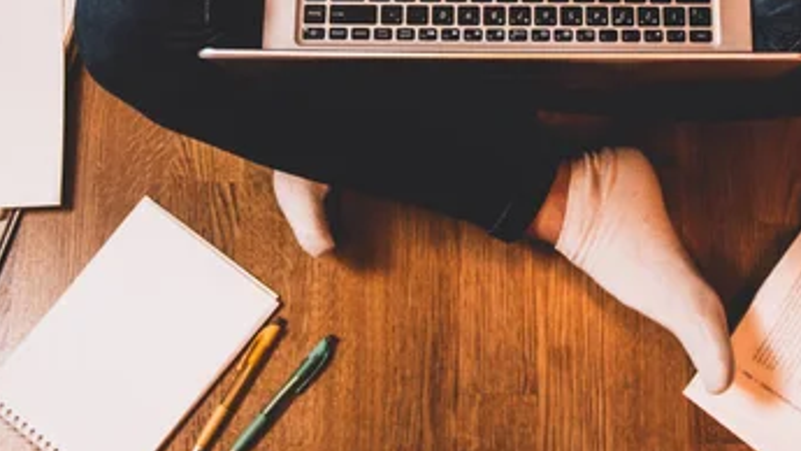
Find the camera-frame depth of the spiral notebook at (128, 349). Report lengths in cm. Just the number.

104.6

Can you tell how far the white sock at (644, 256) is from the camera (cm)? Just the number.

100.2

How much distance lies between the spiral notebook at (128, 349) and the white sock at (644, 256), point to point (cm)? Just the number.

41.8

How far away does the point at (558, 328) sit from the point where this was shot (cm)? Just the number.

106.8

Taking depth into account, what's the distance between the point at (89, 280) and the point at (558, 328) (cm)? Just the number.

38.7

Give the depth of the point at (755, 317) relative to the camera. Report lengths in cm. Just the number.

102.7

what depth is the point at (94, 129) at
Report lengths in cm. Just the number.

111.1

